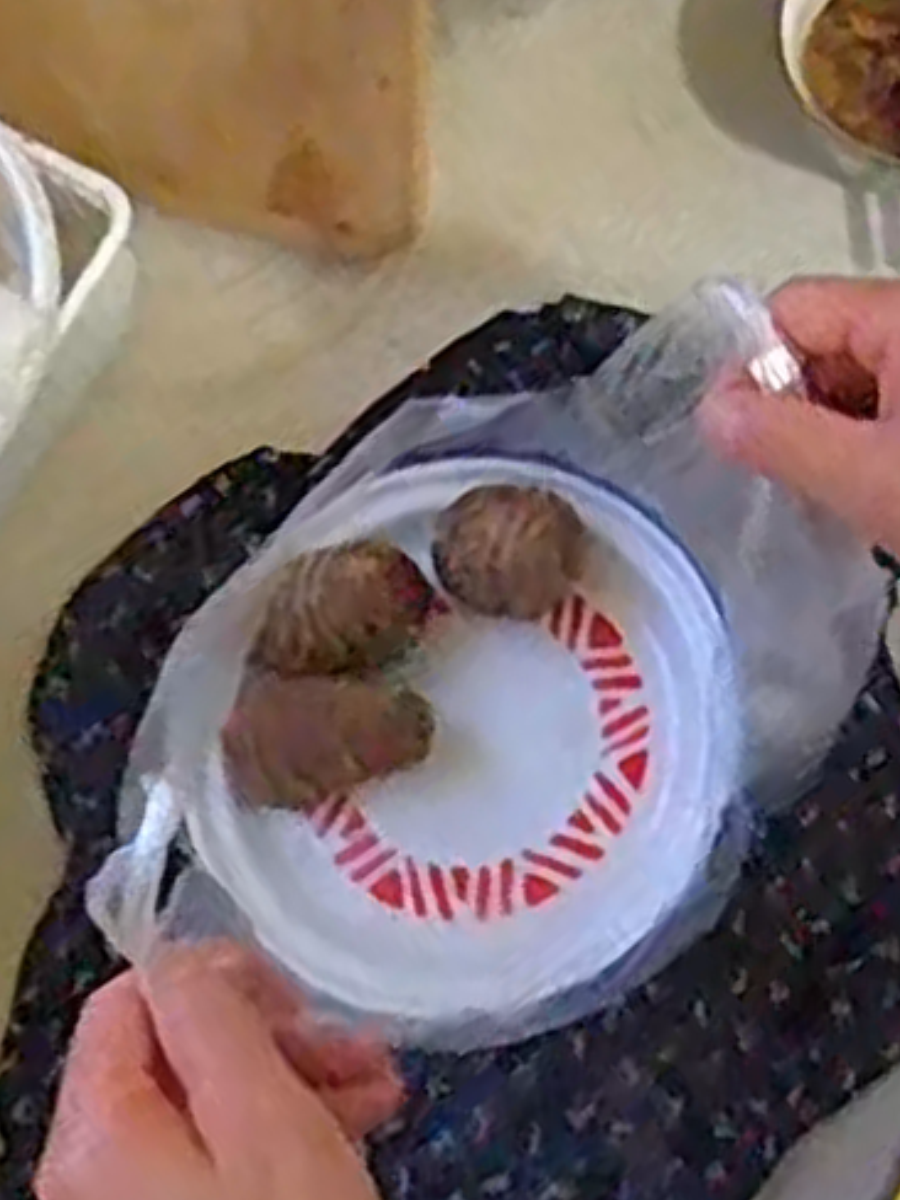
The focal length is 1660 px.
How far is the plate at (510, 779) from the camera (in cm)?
48.3
